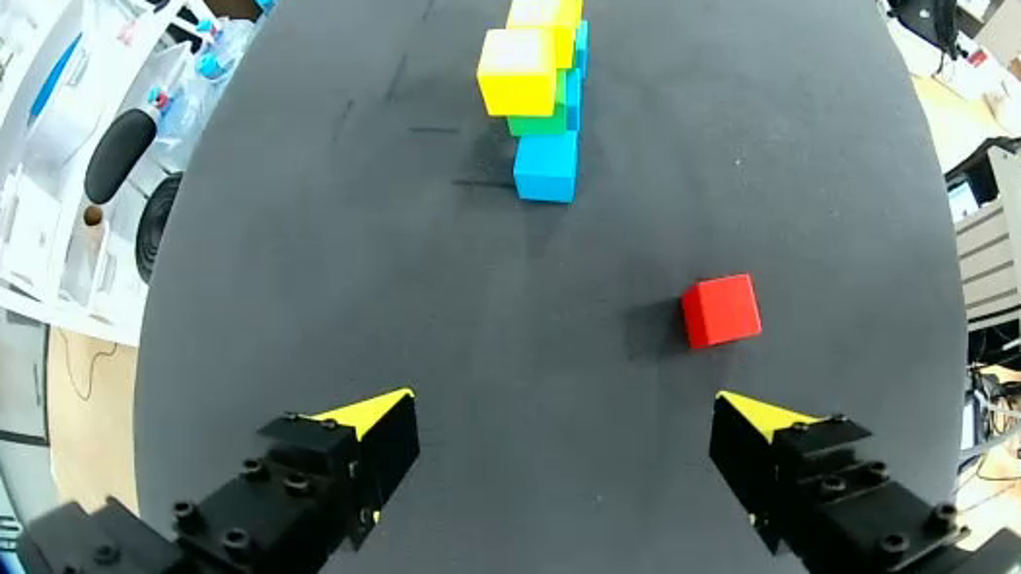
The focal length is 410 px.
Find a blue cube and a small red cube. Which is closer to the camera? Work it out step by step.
Blue cube: at (547, 162), depth ~ 20.8 cm
Small red cube: at (720, 306), depth ~ 18.6 cm
Compare the depths: 18.6 < 20.8
Answer: small red cube
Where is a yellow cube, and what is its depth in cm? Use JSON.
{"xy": [516, 72], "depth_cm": 15.7}
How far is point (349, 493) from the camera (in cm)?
6.1
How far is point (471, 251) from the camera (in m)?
0.226
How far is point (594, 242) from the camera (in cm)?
22.7
